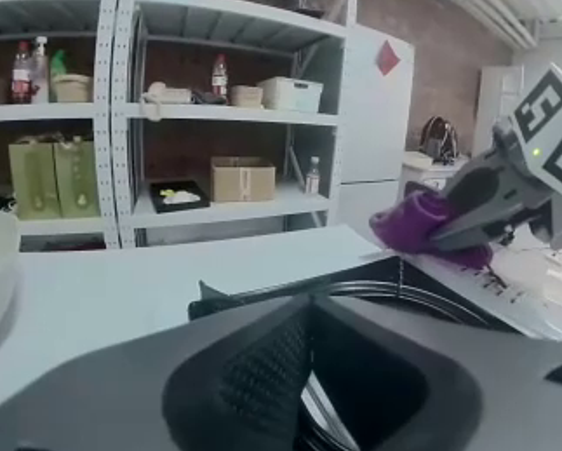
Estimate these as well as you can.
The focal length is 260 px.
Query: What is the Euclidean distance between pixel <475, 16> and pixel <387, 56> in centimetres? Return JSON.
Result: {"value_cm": 248.9}
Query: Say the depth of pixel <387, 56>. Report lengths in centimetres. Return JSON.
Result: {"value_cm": 115.8}
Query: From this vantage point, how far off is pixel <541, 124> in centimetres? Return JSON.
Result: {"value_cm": 13.0}
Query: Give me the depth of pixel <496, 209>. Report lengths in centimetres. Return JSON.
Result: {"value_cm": 18.5}
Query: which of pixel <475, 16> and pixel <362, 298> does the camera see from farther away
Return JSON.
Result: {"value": "pixel <475, 16>"}
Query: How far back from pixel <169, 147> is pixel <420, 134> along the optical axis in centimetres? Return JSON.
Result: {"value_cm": 82.7}
